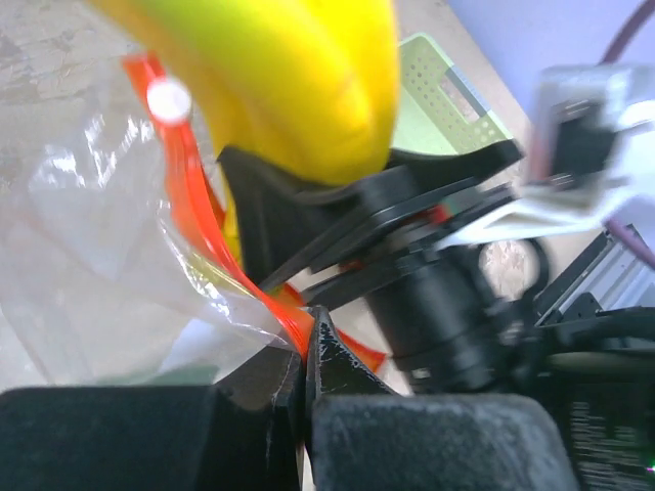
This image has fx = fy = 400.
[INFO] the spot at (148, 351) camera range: 365 mm
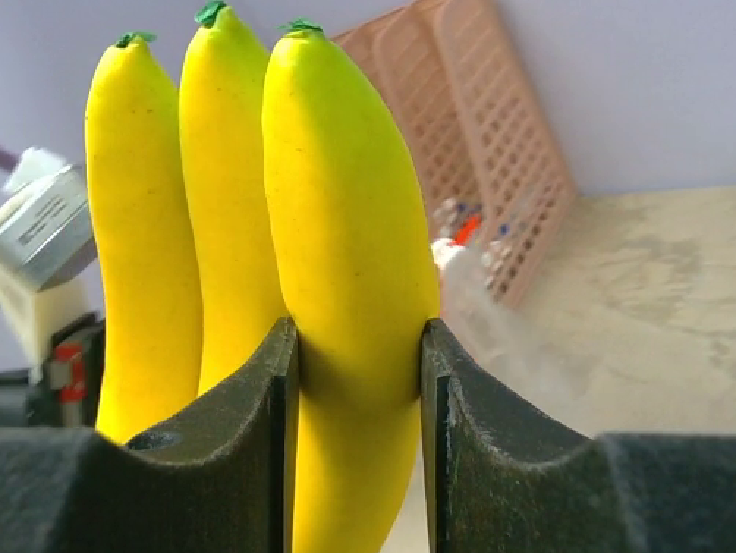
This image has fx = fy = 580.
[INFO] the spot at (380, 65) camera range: 575 mm
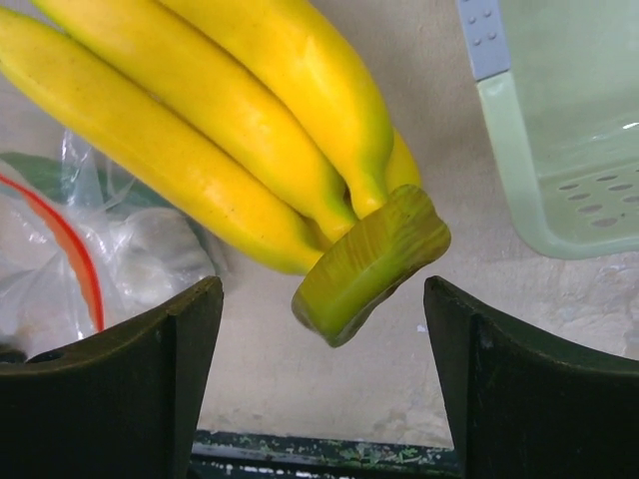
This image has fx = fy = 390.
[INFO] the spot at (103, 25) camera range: 145 mm
